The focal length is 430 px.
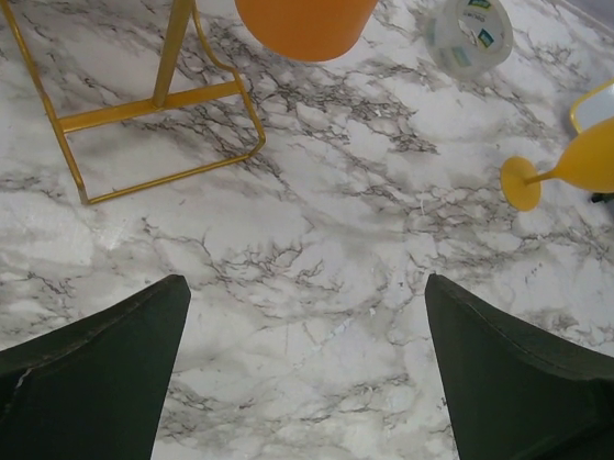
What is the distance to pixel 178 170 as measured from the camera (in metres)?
0.39

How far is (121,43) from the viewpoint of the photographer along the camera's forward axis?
1.286 ft

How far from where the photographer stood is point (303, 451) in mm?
398

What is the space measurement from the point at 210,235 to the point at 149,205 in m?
0.06

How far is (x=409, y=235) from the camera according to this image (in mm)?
481

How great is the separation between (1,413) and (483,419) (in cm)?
9.1

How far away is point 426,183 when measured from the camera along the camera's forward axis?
0.50 m

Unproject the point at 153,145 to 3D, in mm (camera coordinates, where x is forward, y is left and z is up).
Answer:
(389, 137, 75)

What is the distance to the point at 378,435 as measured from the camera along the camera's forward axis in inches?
16.89

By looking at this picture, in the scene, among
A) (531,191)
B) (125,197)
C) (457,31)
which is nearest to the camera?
(125,197)

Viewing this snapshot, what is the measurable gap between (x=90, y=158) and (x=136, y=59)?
102mm

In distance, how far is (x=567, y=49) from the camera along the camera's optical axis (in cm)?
65.3

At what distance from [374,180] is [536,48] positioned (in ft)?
1.24

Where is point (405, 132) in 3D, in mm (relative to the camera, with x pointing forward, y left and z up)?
(501, -117, 115)

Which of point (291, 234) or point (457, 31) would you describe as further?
point (457, 31)

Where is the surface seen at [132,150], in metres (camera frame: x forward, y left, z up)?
(0.381, 0.152, 0.069)

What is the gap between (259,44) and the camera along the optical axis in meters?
0.45

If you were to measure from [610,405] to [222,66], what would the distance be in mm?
401

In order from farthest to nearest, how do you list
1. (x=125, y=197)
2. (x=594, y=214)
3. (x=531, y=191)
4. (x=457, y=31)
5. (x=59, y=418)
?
(x=594, y=214), (x=531, y=191), (x=457, y=31), (x=125, y=197), (x=59, y=418)

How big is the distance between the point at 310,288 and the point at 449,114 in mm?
290

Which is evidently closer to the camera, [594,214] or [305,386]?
[305,386]

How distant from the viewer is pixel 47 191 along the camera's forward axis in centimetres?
35.2

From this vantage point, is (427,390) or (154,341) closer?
(154,341)
